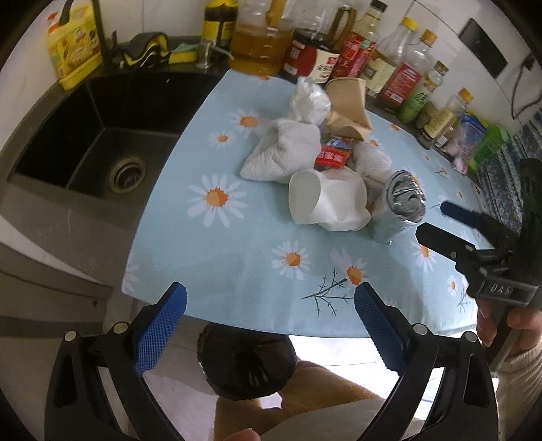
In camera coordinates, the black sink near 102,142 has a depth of 0.408 metres.
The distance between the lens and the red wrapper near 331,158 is 0.234 metres.
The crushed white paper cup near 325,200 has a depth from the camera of 0.180 metres.
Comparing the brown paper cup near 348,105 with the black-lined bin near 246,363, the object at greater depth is the black-lined bin.
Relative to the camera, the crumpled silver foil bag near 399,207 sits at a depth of 0.175 metres.
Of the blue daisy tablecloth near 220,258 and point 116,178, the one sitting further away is point 116,178.
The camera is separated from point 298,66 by 0.309 metres.
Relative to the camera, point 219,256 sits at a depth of 0.196 metres.
